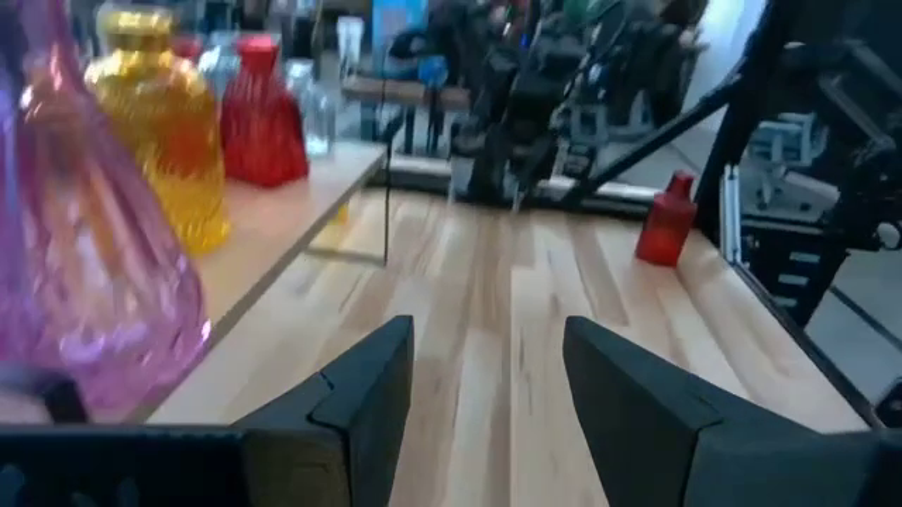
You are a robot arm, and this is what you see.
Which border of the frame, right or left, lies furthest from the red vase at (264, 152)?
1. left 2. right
2
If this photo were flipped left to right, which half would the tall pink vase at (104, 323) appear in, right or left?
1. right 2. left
1
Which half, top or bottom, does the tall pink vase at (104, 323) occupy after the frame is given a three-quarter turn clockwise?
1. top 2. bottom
2
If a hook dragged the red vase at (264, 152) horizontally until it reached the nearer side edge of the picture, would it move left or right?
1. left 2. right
1
